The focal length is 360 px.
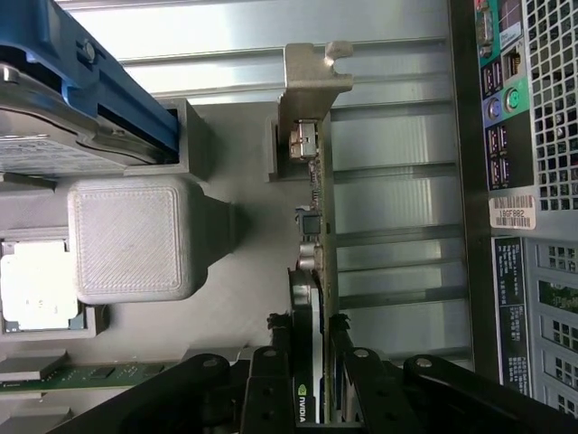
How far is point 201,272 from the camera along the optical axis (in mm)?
86

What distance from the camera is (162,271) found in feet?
0.256

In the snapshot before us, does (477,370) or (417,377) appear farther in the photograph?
(477,370)

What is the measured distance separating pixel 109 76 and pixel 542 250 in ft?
0.737

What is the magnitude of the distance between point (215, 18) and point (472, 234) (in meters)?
0.206

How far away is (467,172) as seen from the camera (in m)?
0.208

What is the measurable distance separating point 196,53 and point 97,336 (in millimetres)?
186

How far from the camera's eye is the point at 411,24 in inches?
8.72

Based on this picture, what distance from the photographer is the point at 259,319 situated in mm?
219

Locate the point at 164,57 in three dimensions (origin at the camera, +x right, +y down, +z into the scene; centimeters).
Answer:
(-7.8, -10.3, 22.2)

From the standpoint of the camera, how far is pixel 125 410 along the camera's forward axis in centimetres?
7.6

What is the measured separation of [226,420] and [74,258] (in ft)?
0.187

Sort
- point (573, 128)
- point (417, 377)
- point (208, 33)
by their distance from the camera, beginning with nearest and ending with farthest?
point (417, 377) → point (573, 128) → point (208, 33)

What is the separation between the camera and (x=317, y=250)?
0.148m

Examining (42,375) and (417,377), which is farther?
(42,375)

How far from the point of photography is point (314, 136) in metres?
0.139

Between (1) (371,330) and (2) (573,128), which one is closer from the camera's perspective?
(2) (573,128)

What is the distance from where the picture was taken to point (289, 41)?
22.2cm

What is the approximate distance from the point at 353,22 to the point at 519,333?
215 mm

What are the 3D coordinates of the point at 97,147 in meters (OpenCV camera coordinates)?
(-0.073, -0.028, 0.135)

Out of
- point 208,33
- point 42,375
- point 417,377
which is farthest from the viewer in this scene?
point 208,33

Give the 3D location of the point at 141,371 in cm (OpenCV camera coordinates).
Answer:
(-8.5, 8.7, 20.5)

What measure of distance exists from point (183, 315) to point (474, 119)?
20.9 centimetres
